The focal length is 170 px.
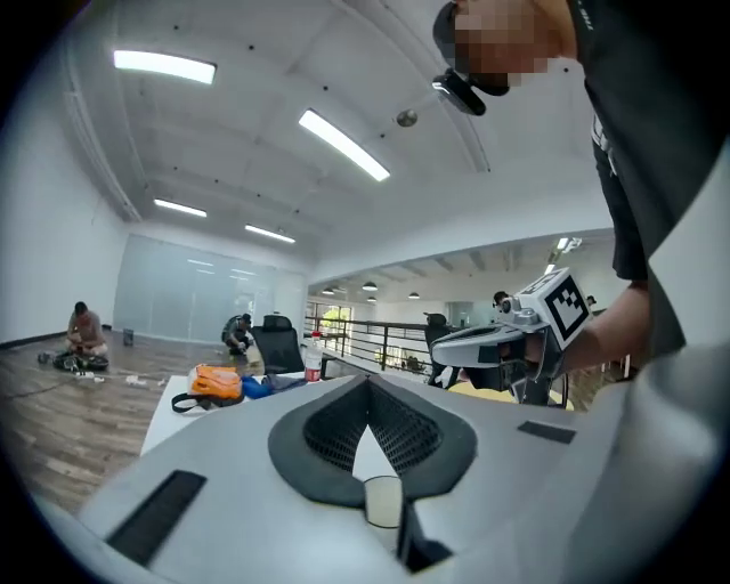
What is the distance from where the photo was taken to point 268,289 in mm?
4739

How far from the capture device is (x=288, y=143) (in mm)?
2260

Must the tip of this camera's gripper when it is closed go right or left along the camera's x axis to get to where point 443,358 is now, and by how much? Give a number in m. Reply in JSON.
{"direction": "right", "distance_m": 0.075}

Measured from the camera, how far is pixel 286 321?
1786 mm

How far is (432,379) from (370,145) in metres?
3.382

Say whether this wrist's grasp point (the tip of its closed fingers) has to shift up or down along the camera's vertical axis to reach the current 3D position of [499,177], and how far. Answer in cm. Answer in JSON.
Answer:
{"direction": "up", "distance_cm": 183.1}

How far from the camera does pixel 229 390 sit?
0.378 metres

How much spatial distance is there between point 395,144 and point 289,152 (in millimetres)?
1873

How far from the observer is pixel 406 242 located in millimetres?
3154

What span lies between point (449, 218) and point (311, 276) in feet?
14.867

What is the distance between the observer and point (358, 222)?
4.230 meters

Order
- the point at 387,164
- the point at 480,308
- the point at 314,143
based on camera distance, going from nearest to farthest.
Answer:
the point at 314,143 → the point at 387,164 → the point at 480,308

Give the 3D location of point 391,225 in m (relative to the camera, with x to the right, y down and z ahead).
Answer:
(0.503, -1.375, 3.451)

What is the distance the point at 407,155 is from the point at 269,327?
128.32 inches

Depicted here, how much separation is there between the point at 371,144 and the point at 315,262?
4.041 m

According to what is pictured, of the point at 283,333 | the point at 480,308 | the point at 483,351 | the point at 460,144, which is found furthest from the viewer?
the point at 480,308

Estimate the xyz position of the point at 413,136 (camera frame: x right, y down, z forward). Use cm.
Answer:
(69.5, -235.6, 205.5)

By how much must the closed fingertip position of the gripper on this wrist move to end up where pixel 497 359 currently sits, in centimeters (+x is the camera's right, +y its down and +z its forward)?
(12.7, 1.8, 3.8)

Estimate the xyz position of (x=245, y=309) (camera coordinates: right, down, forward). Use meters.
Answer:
(-3.375, 0.519, 4.195)

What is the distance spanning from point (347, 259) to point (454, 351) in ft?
14.287

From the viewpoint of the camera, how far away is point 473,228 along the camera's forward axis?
2.287m

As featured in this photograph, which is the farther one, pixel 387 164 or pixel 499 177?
pixel 387 164

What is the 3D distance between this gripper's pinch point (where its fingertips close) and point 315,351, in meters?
0.591

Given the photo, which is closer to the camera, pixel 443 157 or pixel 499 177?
pixel 499 177

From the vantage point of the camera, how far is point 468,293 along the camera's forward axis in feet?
19.026

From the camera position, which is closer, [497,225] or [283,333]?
[283,333]

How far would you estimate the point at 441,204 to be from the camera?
2698mm
